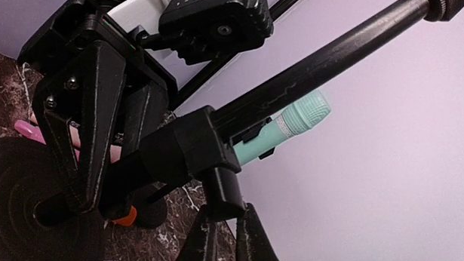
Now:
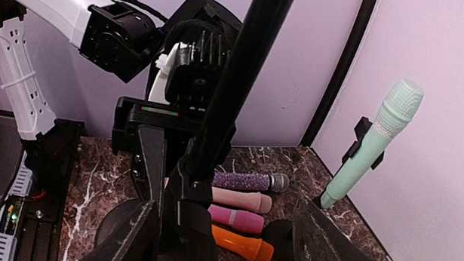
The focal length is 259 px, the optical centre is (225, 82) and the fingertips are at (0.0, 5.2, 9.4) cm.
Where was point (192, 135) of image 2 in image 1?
[148, 81]
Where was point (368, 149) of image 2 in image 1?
[264, 140]
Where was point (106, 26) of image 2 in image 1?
out of view
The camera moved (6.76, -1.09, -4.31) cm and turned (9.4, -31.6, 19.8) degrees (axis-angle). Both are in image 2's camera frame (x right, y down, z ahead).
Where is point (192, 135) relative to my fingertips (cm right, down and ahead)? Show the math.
Match in image 1: (148, 81)
Lens distortion: small
Without the rotation = (148, 81) rotated by (-9.4, 31.6, -19.8) degrees = (304, 125)
Parallax in x = 304 - 192 = 112 px
Pixels from centre = 304 - 225 = 79 px
Depth = (focal length · move right - pixels from centre · move ahead) / parallax = (259 · 6.76 - 79 · (-4.31)) / 112 = (1750.84 - (-340.49)) / 112 = 2091.33 / 112 = 18.7 cm
Right of the camera = (x - centre x) · depth / focal length = (192 - 225) · 18.7 / 259 = -2.4 cm
Down from the camera = (y - centre y) · depth / focal length = (135 - 82) · 18.7 / 259 = 3.8 cm
Offset = (right, down, depth) - fingertips = (-2.4, 3.8, 18.7) - (0.0, 5.2, 9.4) = (-2.4, -1.4, 9.3) cm
Would closing now pinch that exact spot? no
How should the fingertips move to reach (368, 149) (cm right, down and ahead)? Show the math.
Match in image 1: (264, 140)
Lens distortion: too large to triangulate
Depth by eye ≈ 28.8 cm
Right of the camera ≈ 18.3 cm
Down from the camera ≈ 8.5 cm
Offset = (right, down, depth) - fingertips = (18.3, 8.5, 28.8) - (0.0, 5.2, 9.4) = (18.3, 3.3, 19.4) cm
Would closing now pinch that exact spot? no
